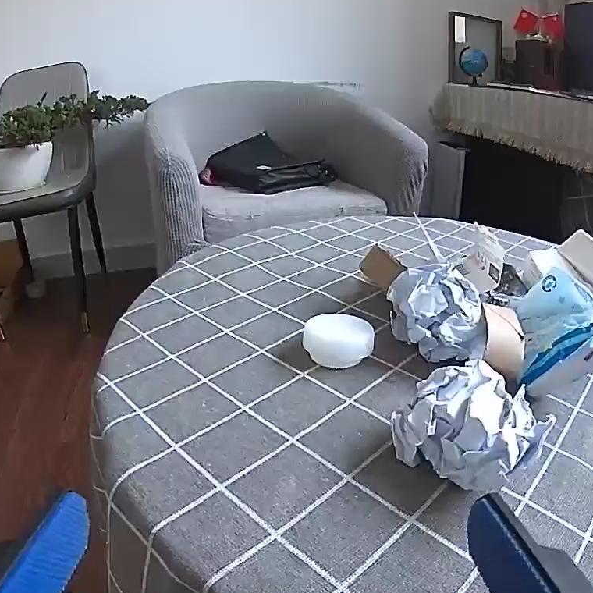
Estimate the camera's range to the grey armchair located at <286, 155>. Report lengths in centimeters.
Approx. 138.8 cm.

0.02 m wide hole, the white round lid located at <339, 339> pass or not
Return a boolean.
False

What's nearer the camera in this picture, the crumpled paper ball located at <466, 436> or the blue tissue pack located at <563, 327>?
The crumpled paper ball.

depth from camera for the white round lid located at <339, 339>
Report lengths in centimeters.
Approx. 25.2 cm.

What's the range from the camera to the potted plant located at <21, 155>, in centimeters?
Approx. 116.7 cm.

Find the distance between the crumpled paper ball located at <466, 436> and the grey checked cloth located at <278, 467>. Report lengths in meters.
Approx. 0.077 m.

